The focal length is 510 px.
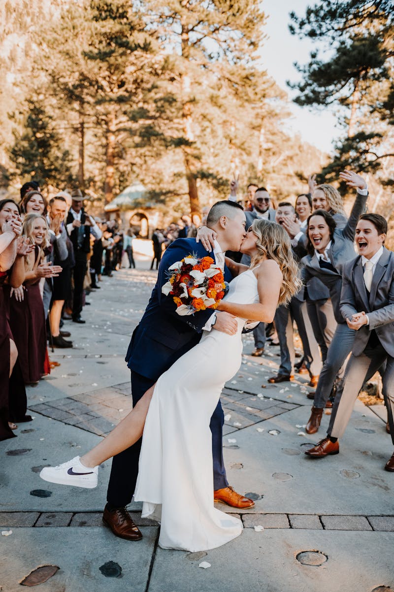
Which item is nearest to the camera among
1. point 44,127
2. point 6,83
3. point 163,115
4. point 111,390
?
point 111,390

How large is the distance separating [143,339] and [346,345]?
2.51m

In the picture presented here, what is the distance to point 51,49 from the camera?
3117 centimetres

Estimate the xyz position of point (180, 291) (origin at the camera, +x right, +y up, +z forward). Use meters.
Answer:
(-0.09, 0.02, 2.84)

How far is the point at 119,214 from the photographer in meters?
46.5

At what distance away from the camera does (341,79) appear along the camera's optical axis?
1589cm

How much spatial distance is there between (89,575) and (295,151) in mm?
52565

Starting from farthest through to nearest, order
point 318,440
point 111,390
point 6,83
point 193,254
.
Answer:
point 6,83 > point 111,390 > point 318,440 > point 193,254

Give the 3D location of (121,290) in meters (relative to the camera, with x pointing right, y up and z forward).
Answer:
(-2.53, 0.19, 17.08)

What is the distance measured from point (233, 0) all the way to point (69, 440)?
2189cm

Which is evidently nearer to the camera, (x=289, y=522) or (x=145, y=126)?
(x=289, y=522)

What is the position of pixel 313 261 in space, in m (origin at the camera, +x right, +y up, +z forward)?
(1.35, 0.40, 5.90)

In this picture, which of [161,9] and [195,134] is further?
[195,134]

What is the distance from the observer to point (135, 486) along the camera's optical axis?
10.5 feet

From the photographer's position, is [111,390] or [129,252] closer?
[111,390]

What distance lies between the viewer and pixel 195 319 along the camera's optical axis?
2.99 metres

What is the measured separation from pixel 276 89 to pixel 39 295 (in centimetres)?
4079

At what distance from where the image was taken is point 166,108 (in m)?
26.4

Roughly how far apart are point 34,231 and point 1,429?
2.43 meters

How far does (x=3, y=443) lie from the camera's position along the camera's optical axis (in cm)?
444

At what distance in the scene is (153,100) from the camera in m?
25.9

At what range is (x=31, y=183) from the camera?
7773mm

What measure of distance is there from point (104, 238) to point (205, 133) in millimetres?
17619
